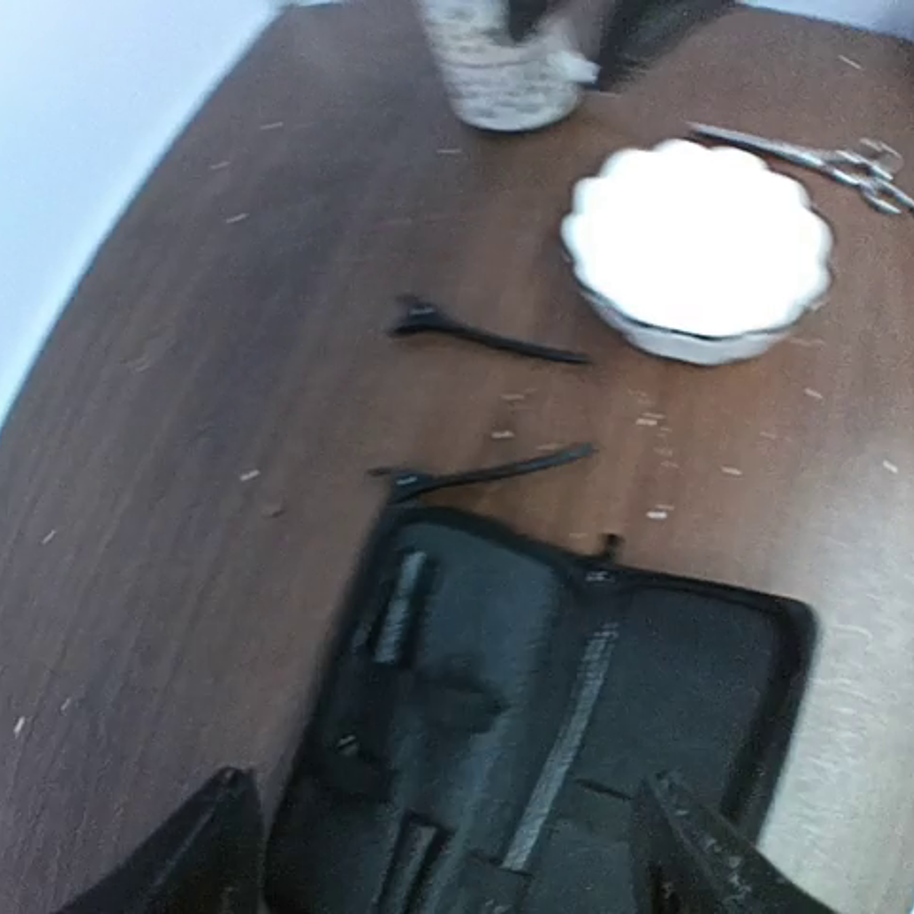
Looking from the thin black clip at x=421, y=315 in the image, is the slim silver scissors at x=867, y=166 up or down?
up
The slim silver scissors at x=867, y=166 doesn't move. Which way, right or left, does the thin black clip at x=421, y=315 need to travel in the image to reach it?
right
